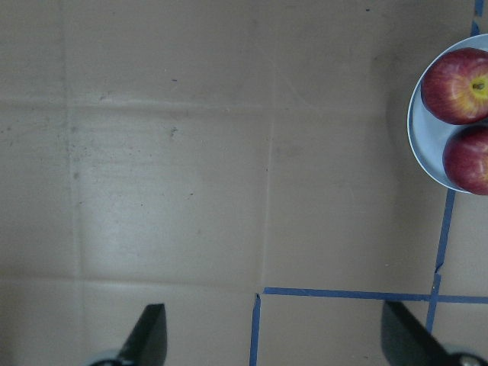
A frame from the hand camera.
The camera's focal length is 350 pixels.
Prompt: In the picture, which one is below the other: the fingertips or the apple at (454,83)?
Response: the fingertips

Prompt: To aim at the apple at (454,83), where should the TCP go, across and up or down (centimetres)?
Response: 19.6 cm to the right and 13.8 cm up

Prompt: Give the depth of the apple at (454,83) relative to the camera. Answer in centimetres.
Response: ~35.4 cm

